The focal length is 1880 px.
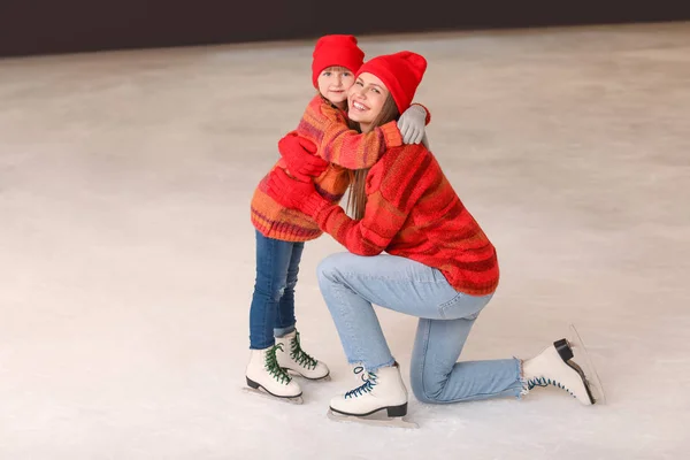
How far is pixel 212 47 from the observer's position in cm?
1642

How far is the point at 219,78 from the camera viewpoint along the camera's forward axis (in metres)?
13.4

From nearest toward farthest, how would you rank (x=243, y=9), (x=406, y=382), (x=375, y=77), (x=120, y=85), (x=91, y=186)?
(x=375, y=77) → (x=406, y=382) → (x=91, y=186) → (x=120, y=85) → (x=243, y=9)

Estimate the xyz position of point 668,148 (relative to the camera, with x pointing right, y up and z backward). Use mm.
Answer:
(1603, 402, -9298)

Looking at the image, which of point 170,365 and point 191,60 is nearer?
point 170,365

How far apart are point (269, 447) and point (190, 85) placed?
8700mm

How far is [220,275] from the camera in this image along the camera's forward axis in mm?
6480

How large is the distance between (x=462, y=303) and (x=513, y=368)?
390 mm

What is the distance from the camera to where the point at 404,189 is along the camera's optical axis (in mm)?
4204

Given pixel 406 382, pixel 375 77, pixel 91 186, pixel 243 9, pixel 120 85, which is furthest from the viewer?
pixel 243 9

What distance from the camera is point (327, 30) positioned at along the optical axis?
678 inches

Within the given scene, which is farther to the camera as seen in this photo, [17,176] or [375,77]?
[17,176]

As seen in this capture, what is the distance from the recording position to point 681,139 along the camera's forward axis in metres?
9.62

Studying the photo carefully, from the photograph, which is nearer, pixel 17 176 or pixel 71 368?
pixel 71 368

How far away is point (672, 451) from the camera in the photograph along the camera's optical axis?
437 centimetres

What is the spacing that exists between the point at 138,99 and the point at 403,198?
8.17 meters

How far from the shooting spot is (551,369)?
471 centimetres

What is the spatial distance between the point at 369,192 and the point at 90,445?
95 cm

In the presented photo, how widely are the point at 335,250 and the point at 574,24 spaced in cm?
1082

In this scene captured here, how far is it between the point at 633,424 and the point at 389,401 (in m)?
0.60

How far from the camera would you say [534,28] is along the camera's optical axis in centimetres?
1737

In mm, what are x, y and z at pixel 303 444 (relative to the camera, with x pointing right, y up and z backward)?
(-100, -513, -4490)

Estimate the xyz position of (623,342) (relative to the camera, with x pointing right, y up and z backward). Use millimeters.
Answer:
(803, -323, -5405)
